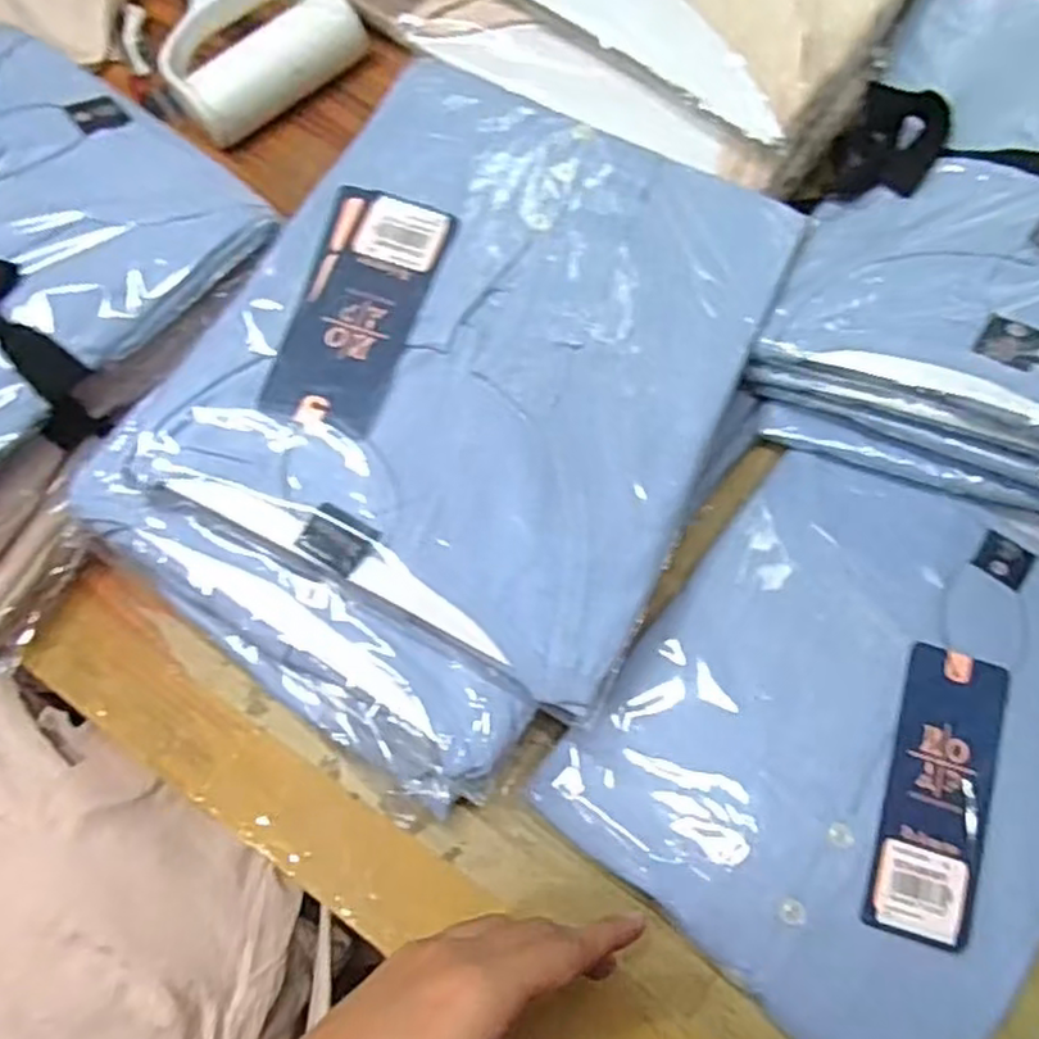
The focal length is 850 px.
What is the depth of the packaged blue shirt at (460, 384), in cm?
36.9
